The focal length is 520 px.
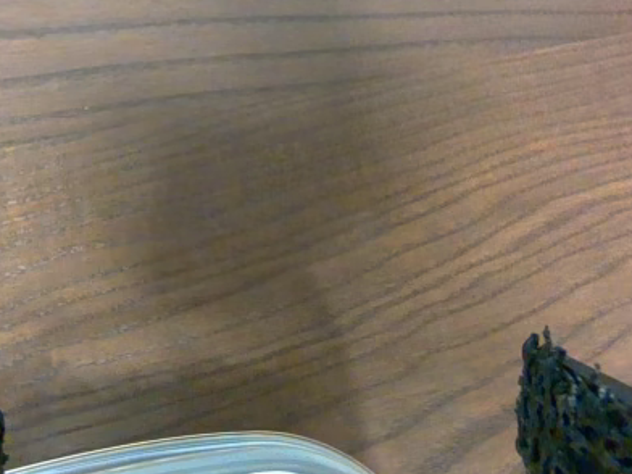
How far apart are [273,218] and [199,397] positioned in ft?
0.247

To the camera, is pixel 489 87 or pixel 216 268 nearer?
pixel 216 268

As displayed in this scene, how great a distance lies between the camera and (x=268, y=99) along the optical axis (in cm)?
22.6

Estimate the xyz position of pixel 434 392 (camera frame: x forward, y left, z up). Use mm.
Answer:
(210, -44, -60)

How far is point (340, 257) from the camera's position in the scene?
8.48 inches

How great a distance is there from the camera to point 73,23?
216 mm

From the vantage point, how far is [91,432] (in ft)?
0.594

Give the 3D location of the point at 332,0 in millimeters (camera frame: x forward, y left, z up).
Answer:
(244, -7, 110)

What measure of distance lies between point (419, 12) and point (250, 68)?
0.087 m

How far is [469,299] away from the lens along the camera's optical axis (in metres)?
0.223

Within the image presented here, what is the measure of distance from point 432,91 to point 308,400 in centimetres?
14.5

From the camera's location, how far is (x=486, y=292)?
0.737ft

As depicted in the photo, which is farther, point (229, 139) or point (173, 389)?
point (229, 139)

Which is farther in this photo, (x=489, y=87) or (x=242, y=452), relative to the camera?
(x=489, y=87)

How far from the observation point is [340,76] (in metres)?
0.236

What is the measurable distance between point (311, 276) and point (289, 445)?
88mm

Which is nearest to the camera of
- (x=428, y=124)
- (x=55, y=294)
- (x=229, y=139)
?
(x=55, y=294)

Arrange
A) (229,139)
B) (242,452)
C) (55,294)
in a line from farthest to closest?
(229,139) > (55,294) > (242,452)

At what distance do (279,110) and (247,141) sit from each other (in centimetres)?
2.0

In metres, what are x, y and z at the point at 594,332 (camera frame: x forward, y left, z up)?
(0.230, -0.111, -0.039)

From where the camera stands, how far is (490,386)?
0.216m

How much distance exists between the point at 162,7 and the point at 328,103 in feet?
0.286

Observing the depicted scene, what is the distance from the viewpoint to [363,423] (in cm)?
20.2
